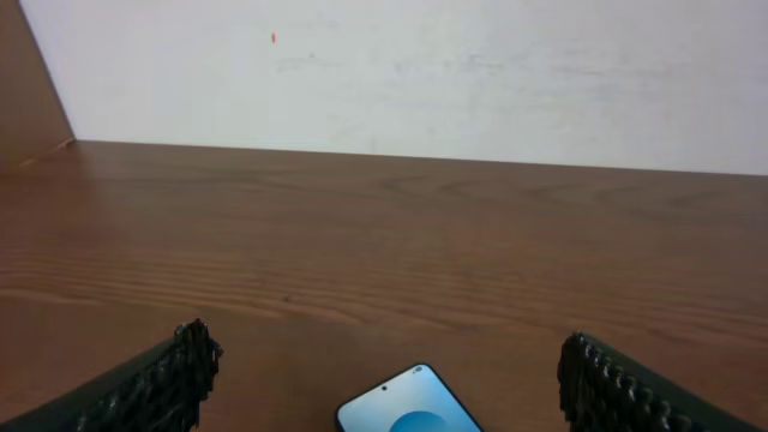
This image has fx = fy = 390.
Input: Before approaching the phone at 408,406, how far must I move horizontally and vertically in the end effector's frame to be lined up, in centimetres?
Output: Go 1.5 cm right and 14.8 cm down.
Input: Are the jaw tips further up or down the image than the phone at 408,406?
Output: The jaw tips are further up in the image.
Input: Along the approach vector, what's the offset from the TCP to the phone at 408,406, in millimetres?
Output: Still 100 mm.
